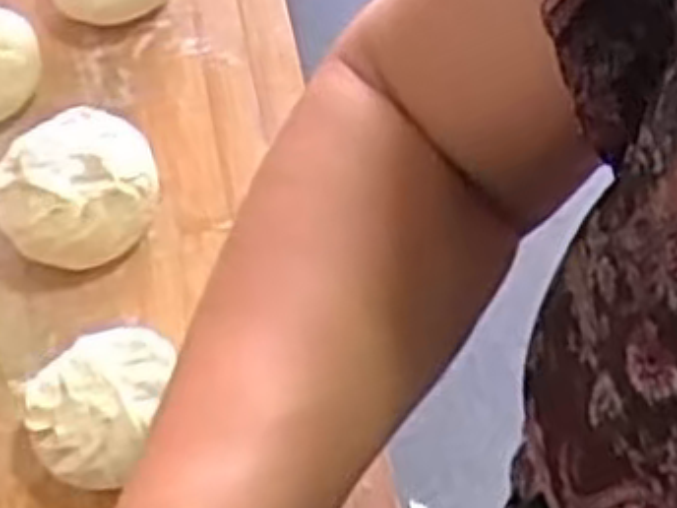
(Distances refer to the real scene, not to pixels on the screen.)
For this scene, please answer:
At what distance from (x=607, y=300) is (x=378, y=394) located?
81 mm

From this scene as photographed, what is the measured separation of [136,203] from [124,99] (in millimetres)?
76

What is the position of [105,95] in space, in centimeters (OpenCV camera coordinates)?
(-11.1, -7.6, 66.2)

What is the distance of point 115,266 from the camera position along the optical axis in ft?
2.021

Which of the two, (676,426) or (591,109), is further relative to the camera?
(591,109)

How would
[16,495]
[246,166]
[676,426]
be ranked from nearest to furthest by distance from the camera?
[676,426]
[16,495]
[246,166]

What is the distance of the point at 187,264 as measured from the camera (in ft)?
2.028

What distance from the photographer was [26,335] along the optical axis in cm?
60.9

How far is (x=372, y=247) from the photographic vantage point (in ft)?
1.194

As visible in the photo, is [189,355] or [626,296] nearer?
[626,296]

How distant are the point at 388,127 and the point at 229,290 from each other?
0.207ft

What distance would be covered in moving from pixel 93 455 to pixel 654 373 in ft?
1.005

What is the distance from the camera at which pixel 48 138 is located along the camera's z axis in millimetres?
600

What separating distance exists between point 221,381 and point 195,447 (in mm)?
20

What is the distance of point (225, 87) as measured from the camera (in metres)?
0.661

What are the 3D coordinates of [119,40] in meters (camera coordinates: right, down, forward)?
(-0.107, -0.104, 0.674)

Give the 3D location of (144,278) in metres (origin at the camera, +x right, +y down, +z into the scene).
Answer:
(-0.086, 0.011, 0.616)

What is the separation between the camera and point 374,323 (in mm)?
360

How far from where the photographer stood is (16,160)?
599mm

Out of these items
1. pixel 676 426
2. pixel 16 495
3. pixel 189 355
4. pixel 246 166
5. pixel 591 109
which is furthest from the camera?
pixel 246 166

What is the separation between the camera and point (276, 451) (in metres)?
0.332

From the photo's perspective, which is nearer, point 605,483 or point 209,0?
point 605,483

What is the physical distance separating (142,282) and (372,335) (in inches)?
10.77
